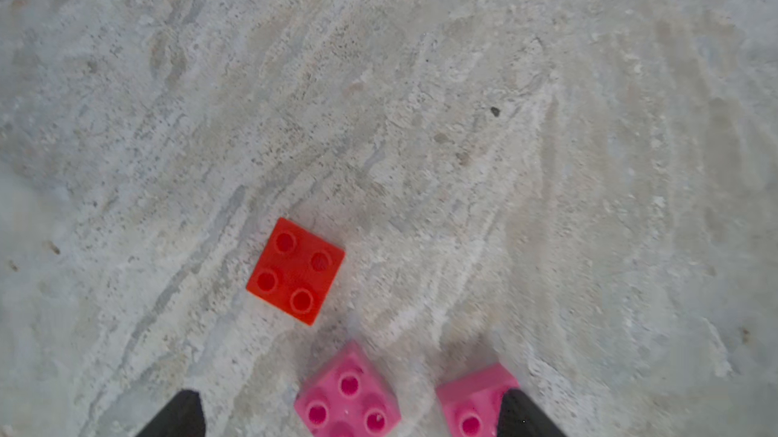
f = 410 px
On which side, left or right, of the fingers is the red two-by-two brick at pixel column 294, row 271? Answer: Left.
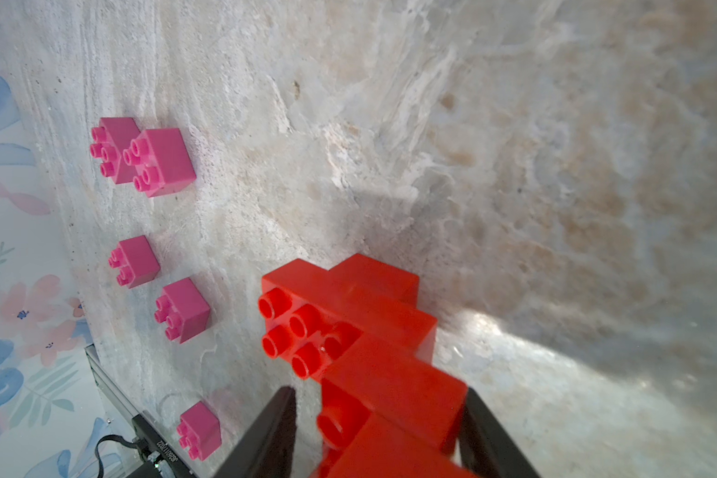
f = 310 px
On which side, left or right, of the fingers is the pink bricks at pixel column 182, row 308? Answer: Left.
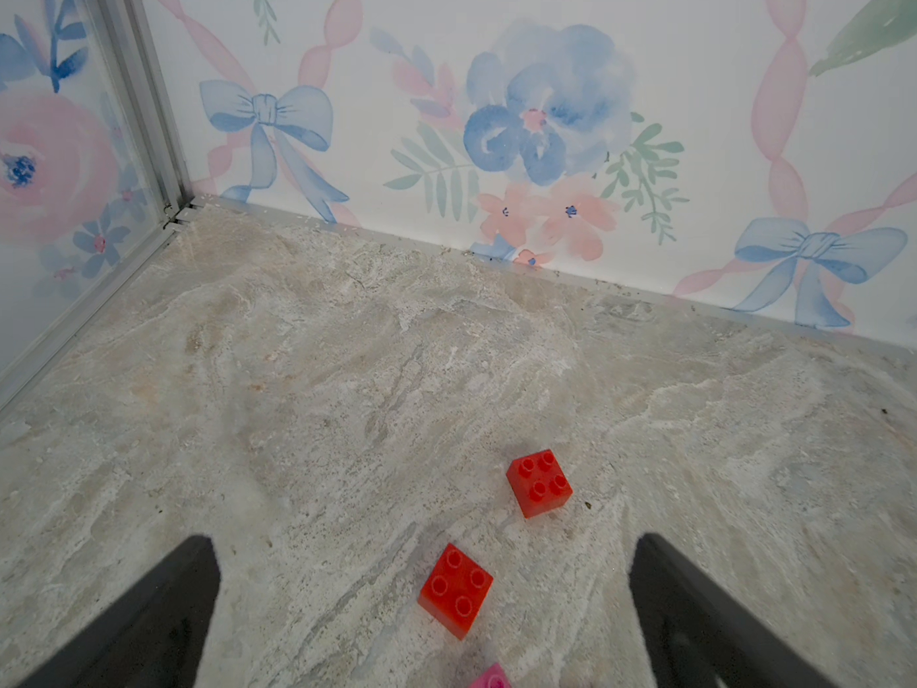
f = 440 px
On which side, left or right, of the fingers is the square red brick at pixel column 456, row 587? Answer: Right.
